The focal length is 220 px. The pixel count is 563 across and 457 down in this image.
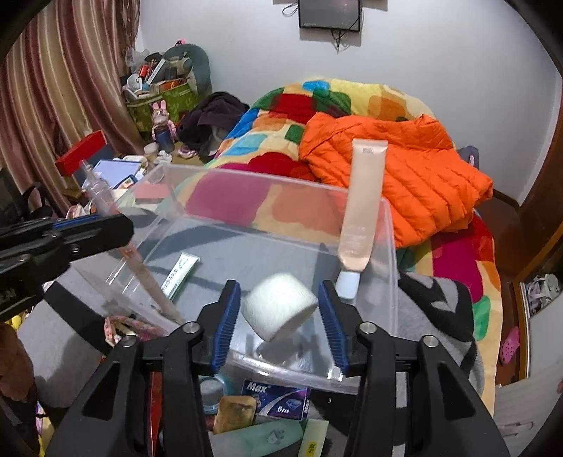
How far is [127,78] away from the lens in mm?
1190

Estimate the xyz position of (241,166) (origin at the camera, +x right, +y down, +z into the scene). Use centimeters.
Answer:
(-7.7, -14.7, 45.4)

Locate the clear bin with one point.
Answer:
(389, 246)

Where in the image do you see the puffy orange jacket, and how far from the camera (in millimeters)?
(415, 165), 361 millimeters

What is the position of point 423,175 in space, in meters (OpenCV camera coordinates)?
(0.287, -0.113, 0.343)

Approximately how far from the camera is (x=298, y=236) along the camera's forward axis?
23.5cm

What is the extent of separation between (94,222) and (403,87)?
170.2 cm

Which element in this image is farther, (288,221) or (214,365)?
(288,221)

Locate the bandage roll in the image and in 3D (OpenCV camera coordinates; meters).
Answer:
(278, 306), at (0.001, 0.035, 0.101)

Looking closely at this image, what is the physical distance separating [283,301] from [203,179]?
17.5cm

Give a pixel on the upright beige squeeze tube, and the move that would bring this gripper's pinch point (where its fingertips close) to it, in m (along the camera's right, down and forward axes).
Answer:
[362,200], offset (0.073, -0.065, 0.046)

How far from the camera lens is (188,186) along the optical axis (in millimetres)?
239

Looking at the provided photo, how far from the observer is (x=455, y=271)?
32.1cm

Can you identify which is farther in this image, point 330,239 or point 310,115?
point 310,115

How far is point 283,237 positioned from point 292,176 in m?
0.231

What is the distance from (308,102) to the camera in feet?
2.070

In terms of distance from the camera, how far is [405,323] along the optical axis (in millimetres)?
159

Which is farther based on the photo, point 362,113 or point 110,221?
point 362,113

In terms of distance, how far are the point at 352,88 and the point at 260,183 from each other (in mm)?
685

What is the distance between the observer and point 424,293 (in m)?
0.172

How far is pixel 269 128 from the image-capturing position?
0.611 metres
